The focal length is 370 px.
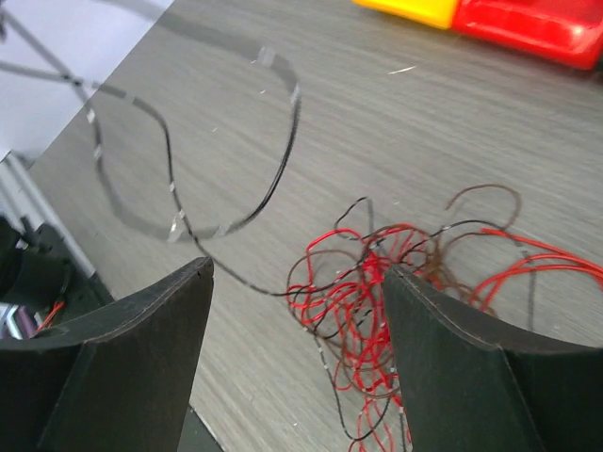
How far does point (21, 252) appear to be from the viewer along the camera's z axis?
37.9cm

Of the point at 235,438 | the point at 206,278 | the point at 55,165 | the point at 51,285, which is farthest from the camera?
the point at 55,165

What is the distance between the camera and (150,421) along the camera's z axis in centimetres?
9.0

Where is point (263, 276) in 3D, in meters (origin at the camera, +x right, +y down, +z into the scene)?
(-0.037, 0.047, 0.341)

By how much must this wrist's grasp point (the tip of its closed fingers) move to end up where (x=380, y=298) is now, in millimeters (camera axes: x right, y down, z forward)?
(64, 40, 143)

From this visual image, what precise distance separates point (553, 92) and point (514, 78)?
34 mm

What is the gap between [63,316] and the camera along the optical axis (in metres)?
0.406

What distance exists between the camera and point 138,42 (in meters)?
0.574

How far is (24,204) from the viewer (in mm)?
525

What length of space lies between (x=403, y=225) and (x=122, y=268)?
307 mm

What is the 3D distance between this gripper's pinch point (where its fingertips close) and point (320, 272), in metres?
0.175

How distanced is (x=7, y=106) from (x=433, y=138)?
0.625 metres

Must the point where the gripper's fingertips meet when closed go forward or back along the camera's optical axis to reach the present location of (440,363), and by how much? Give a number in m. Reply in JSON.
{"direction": "back", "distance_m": 0.061}

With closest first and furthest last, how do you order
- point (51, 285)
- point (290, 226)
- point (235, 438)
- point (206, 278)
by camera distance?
point (206, 278) < point (235, 438) < point (290, 226) < point (51, 285)

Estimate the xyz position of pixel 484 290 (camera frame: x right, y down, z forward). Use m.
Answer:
(0.133, 0.048, 0.269)

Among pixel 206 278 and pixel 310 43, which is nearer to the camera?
pixel 206 278

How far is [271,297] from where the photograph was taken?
0.330 meters

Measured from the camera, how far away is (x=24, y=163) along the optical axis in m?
0.584

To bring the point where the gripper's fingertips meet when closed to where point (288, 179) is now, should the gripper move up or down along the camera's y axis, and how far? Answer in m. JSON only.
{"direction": "up", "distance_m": 0.064}

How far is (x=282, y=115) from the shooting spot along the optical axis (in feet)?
1.328

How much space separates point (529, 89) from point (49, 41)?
646 millimetres

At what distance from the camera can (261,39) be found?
465 millimetres

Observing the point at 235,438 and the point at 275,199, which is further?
the point at 275,199

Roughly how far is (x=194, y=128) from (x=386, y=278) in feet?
1.233

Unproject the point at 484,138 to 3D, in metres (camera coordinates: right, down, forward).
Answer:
(0.154, -0.073, 0.310)

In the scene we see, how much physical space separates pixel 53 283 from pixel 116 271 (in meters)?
0.066
